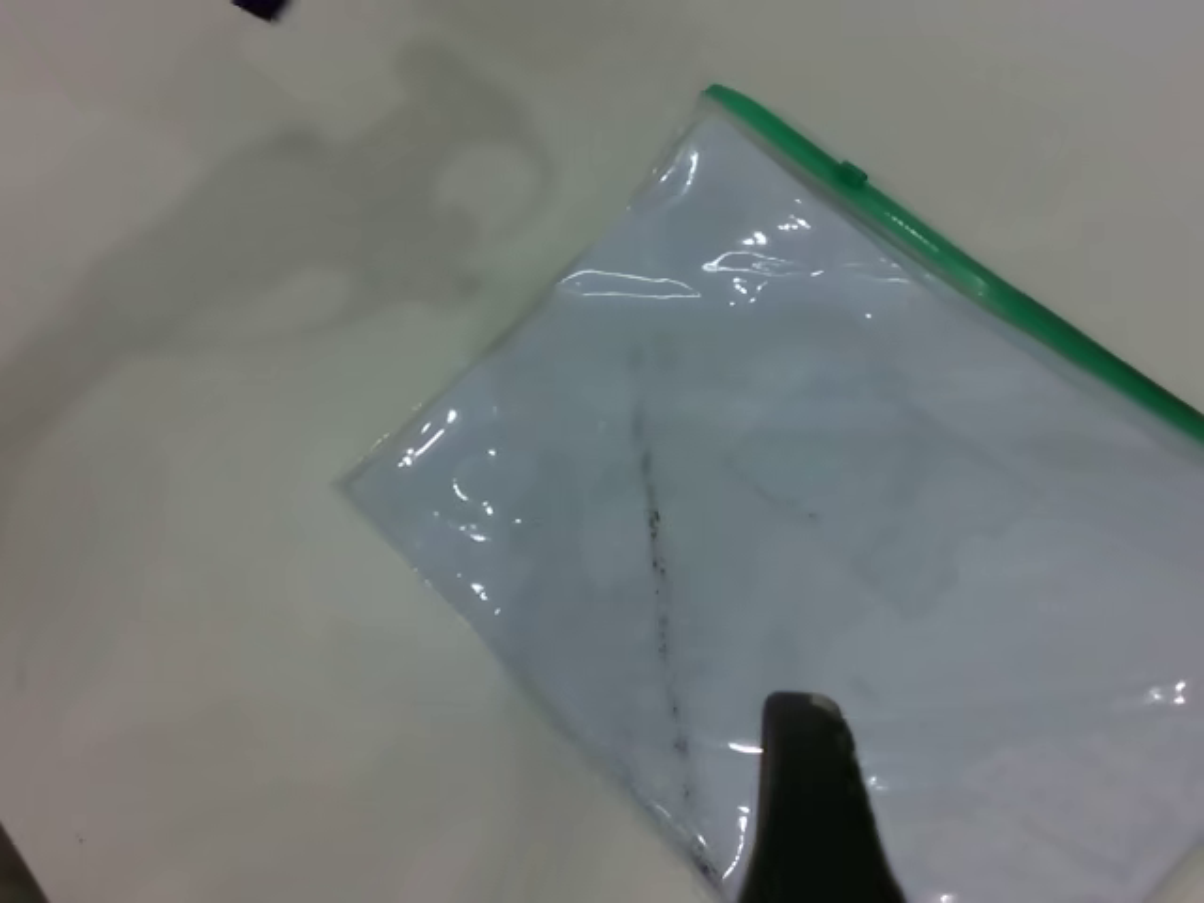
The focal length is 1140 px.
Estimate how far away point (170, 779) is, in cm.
42.6
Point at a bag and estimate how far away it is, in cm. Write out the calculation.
Location: (791, 490)
Edges: (559, 278), (1176, 855)
Apparent size = √((1176 - 559)² + (855 - 278)²) = 845 px
Real size ≈ 29.8 cm
Distance from the camera = focal length · real size / apparent size = 1140 · 29.8 / 845 = 40.2 cm
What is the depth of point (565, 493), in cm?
43.3
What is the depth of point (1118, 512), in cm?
37.9
